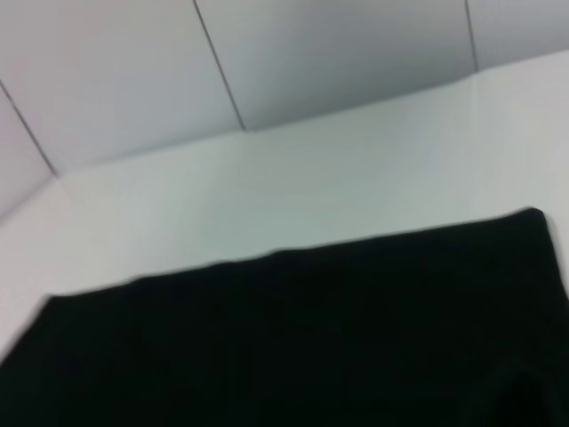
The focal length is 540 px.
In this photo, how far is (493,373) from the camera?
34.0cm

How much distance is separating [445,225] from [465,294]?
0.346ft

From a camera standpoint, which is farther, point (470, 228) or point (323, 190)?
point (323, 190)

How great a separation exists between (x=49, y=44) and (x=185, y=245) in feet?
1.628

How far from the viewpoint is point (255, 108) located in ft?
2.986

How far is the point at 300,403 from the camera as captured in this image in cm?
37.1

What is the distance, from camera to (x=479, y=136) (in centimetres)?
64.5

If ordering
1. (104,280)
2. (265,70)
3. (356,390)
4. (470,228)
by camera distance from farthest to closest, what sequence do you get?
(265,70) > (104,280) > (470,228) > (356,390)

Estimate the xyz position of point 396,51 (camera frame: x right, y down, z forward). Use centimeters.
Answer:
(16.2, -24.9, 82.6)

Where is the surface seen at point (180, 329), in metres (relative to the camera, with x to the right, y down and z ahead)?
(-0.101, 0.106, 0.498)

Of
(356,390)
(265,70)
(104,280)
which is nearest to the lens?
(356,390)

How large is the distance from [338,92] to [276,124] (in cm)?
12.0

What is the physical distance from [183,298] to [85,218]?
38.8cm

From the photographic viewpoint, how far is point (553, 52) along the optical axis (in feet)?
2.653

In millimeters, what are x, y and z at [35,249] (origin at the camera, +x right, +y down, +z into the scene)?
(-381, 53, 814)

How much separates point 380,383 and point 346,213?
25.1cm

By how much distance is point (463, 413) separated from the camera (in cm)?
32.2

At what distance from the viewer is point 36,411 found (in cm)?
46.7

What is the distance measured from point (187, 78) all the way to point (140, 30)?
0.333 feet

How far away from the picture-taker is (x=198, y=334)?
1.575 feet

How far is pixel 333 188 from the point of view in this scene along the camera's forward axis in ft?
2.137

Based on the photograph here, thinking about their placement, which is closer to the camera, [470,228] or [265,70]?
[470,228]

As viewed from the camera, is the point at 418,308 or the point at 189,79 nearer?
the point at 418,308
